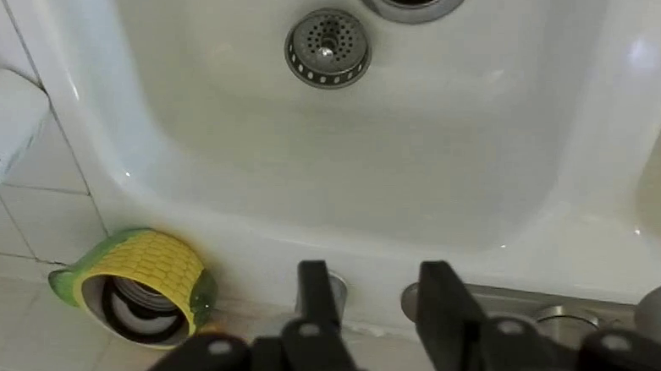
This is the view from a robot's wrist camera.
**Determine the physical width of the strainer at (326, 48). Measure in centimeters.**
approximately 7.7 centimeters

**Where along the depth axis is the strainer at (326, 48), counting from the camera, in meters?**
approximately 0.587 meters

